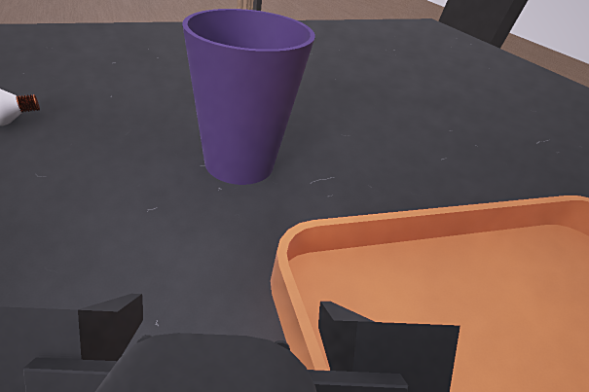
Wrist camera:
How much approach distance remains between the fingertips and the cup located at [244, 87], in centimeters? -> I'd say 7.8 cm.
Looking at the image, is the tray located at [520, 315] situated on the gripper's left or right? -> The tray located at [520, 315]? right.
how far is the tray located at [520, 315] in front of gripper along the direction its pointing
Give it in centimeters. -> 5.5 cm or so.
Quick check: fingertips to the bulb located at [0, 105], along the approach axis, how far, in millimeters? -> Roughly 149 mm.
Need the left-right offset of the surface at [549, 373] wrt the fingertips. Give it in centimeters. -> Just about 16.2 cm right.
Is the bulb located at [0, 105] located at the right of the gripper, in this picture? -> nope
